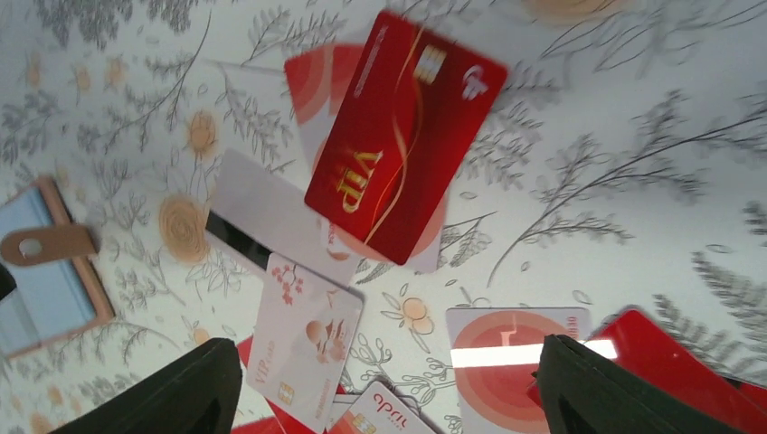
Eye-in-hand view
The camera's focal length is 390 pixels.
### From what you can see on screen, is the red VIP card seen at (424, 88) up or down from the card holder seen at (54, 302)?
up

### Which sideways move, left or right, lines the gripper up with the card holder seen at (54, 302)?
left

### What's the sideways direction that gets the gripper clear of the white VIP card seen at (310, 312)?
right

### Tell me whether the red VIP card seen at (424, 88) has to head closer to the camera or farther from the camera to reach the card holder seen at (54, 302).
farther

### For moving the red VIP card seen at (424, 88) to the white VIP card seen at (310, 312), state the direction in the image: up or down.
down

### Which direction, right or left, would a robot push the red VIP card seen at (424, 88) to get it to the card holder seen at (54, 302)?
left

